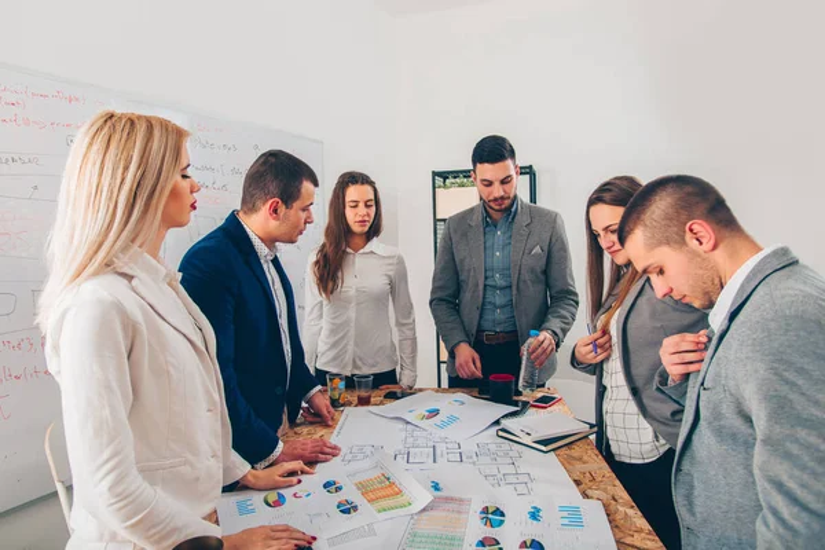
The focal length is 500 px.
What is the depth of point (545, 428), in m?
1.423
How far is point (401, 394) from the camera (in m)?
1.787
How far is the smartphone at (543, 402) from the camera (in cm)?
170.2
